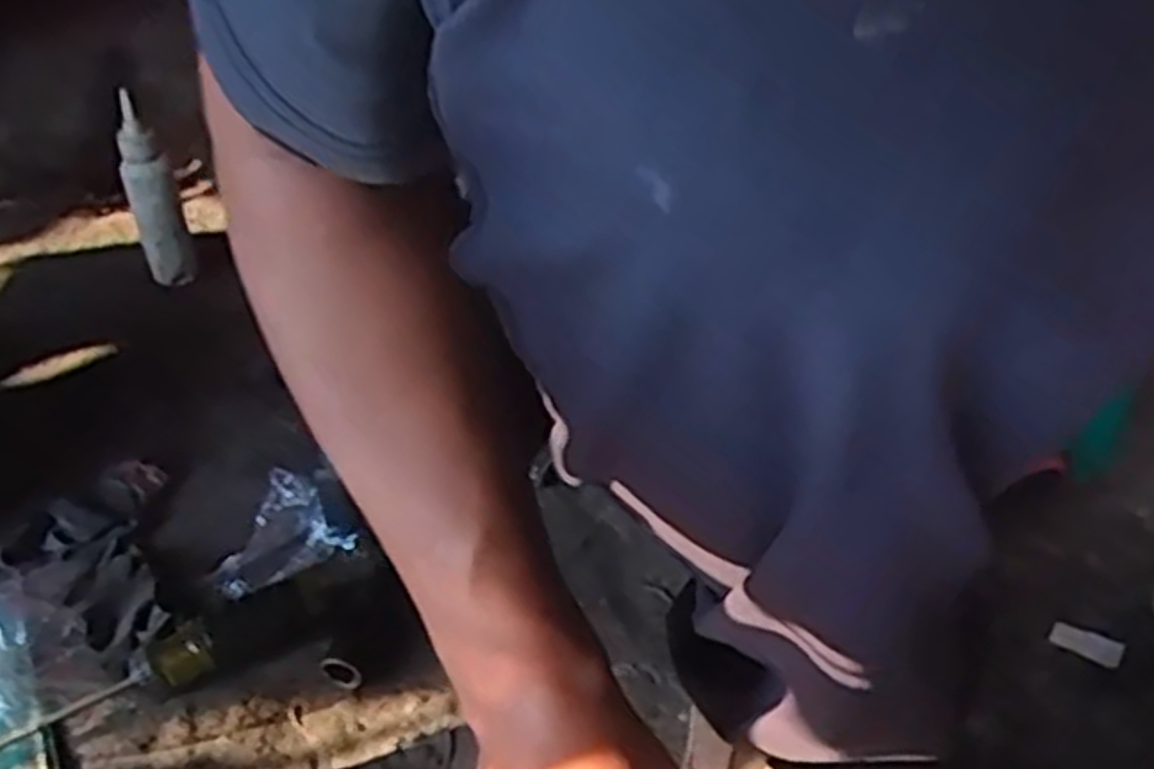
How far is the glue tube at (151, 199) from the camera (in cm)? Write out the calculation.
Endpoints: (121, 87), (182, 285)
Real size ≈ 15.4 cm
Size in the image = √((182 − 121)² + (285 − 87)²) = 207 px
Focal length ≈ 1090 px
Depth = focal length × real size / size in the image = 1090 × 15.4 / 207 = 81.1 cm
